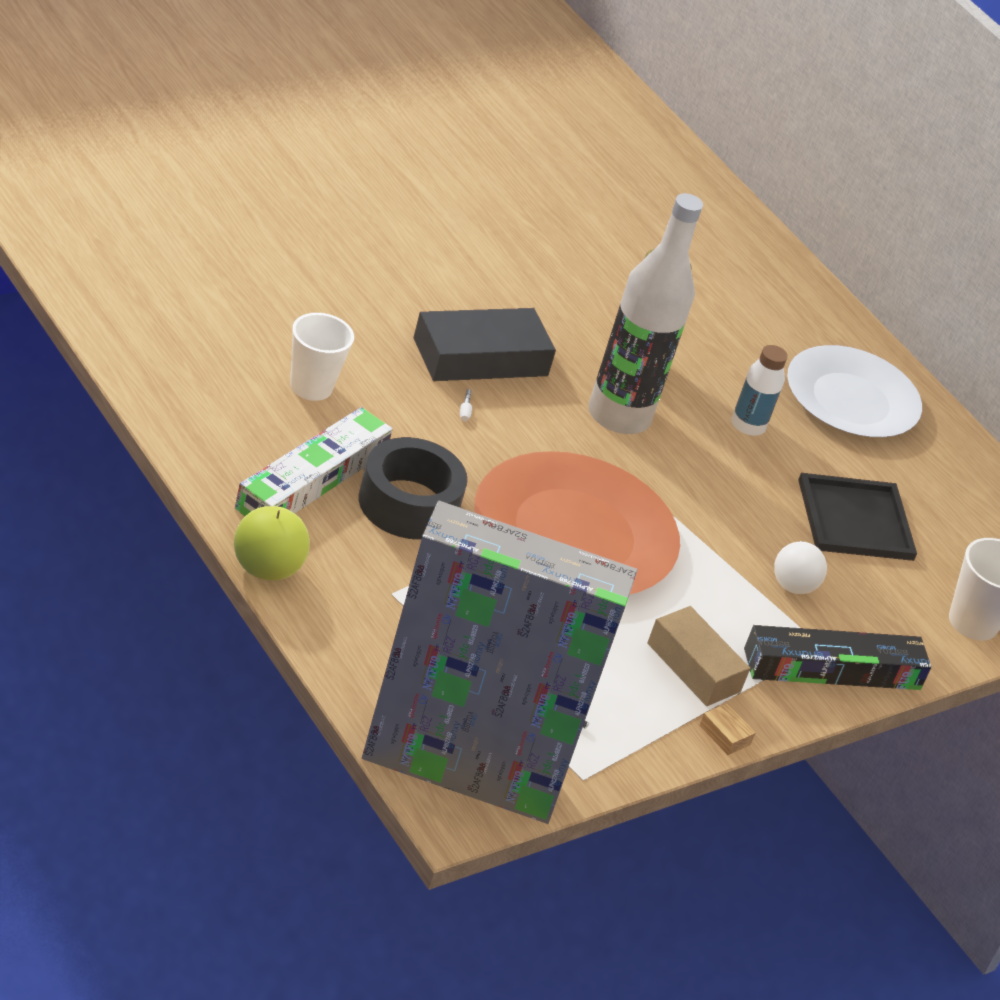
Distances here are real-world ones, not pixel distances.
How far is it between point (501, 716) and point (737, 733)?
0.310 meters

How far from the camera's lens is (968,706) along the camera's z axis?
3240mm

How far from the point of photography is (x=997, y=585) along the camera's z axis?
2.747 metres

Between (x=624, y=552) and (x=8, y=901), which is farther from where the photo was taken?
(x=8, y=901)

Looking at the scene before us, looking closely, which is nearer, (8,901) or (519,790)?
(519,790)

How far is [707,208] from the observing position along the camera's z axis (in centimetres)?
332.5

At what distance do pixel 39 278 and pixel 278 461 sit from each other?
40.8cm

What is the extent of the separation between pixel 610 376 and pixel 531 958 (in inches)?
30.05

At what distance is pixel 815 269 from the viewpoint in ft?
10.749

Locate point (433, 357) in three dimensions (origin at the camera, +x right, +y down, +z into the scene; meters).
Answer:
(-0.076, -0.162, 2.930)

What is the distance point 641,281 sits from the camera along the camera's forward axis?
2826 millimetres

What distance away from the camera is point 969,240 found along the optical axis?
10.031 feet

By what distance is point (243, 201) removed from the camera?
3113 mm

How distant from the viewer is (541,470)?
2842 mm

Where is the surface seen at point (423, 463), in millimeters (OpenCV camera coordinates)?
(-83, -39, 2782)

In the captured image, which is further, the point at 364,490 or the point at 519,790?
the point at 364,490

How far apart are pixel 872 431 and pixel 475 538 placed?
34.06 inches
